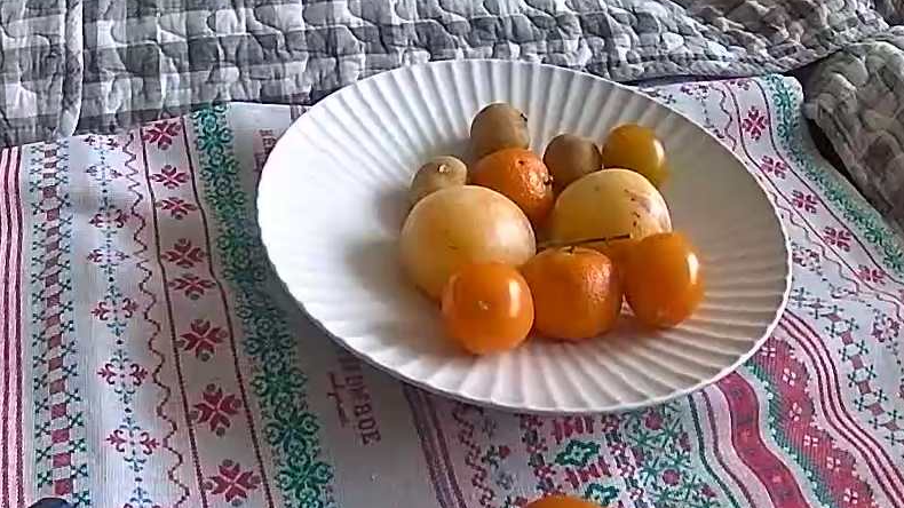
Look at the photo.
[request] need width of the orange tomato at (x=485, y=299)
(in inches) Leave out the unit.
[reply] 1.2
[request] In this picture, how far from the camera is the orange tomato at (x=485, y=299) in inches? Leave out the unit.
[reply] 10.8
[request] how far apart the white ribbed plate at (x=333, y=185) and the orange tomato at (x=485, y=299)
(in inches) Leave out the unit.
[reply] 4.0
